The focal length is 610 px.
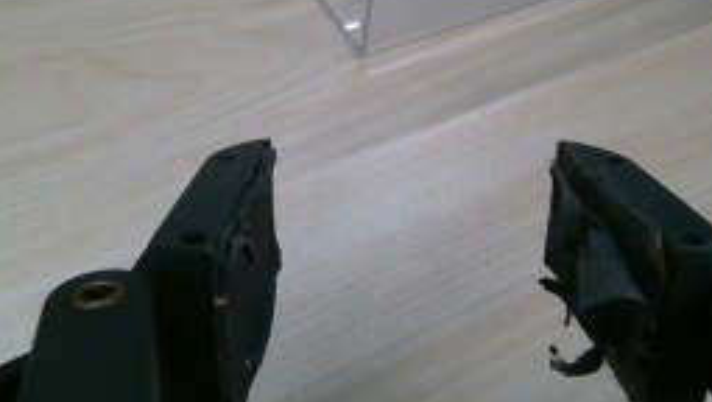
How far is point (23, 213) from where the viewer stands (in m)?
0.16

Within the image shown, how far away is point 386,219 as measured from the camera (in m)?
0.17

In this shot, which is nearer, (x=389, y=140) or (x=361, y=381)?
(x=361, y=381)

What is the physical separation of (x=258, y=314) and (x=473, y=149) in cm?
11.1

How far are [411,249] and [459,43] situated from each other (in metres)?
0.08

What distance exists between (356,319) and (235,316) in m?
0.08

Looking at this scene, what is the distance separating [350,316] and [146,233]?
5.7 cm

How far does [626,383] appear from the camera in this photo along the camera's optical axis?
0.08 meters

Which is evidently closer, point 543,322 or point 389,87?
point 543,322

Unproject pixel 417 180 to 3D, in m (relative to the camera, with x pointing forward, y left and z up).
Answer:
(0.175, -0.018, 0.006)

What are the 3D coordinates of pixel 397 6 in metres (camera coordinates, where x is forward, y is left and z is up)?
(0.188, -0.013, 0.062)

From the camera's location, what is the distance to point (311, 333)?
0.488ft

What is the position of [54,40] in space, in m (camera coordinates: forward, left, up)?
(0.192, 0.097, 0.052)

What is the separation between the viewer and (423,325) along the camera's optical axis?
152 mm

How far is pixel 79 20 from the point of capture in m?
0.20

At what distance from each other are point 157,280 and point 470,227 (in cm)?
11.0

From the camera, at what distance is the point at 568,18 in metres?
0.22

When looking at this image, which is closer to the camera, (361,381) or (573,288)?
(573,288)

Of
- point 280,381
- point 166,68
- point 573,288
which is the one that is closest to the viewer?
point 573,288

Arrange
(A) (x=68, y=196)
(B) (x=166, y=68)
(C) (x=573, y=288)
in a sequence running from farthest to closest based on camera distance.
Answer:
(B) (x=166, y=68)
(A) (x=68, y=196)
(C) (x=573, y=288)

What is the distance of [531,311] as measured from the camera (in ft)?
0.51

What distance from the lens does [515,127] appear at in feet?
0.62

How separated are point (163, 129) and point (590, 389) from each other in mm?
134
